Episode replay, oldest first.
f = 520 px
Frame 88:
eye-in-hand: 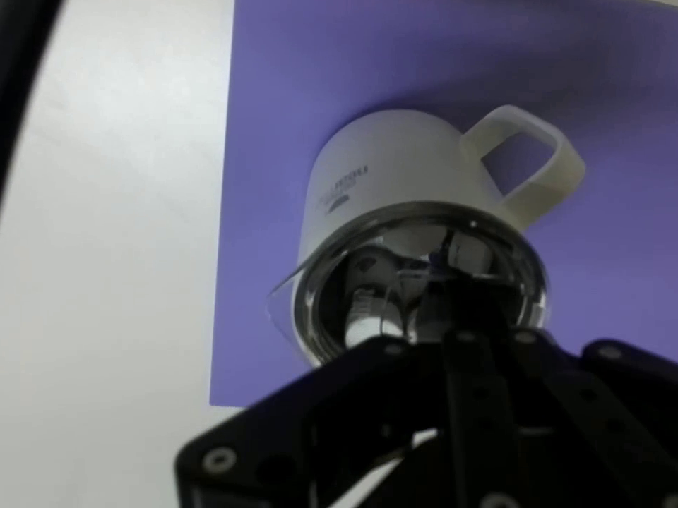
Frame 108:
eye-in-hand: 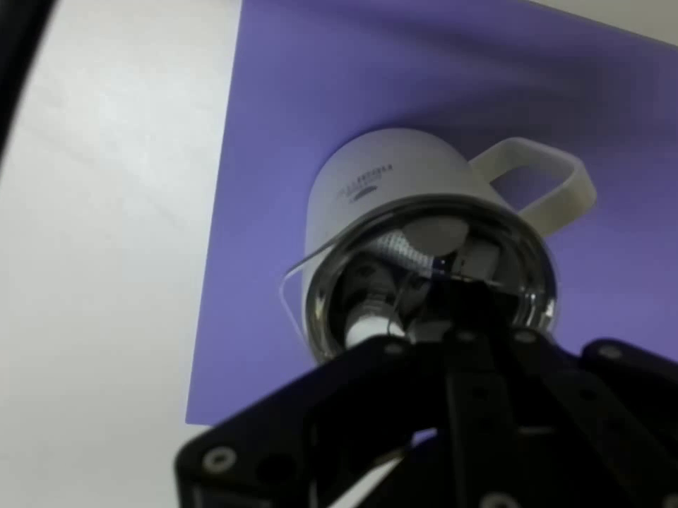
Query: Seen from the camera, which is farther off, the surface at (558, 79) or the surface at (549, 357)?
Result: surface at (558, 79)
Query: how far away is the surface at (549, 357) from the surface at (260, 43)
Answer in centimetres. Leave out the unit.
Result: 17.5
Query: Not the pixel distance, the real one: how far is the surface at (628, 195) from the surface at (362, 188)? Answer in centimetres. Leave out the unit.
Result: 16.1
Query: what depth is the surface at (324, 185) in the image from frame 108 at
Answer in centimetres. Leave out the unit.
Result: 22.1
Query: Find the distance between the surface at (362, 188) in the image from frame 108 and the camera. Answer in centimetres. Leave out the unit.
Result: 18.0
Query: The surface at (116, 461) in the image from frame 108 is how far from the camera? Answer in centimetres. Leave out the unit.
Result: 32.0
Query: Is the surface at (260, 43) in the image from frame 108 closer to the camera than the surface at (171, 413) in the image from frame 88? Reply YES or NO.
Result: YES
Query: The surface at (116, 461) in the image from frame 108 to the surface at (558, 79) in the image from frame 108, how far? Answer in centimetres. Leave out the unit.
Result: 32.3
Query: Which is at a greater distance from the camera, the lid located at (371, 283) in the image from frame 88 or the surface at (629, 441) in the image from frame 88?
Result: lid located at (371, 283) in the image from frame 88
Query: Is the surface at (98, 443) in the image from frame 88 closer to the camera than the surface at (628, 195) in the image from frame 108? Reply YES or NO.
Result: NO
